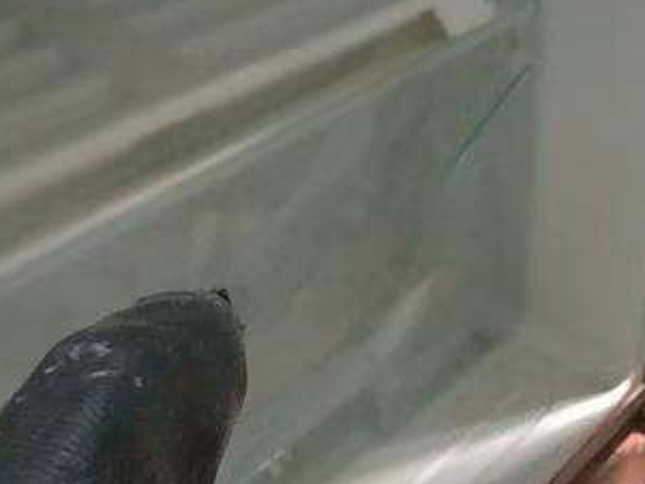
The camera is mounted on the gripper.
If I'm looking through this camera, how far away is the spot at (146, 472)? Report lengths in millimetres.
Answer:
76
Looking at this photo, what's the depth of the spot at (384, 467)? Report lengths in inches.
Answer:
19.2
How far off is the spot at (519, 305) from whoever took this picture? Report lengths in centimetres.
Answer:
53.6
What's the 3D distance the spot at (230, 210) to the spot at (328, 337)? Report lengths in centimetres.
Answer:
11.0
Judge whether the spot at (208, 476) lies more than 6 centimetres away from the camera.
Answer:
yep
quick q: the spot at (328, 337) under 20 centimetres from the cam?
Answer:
nope
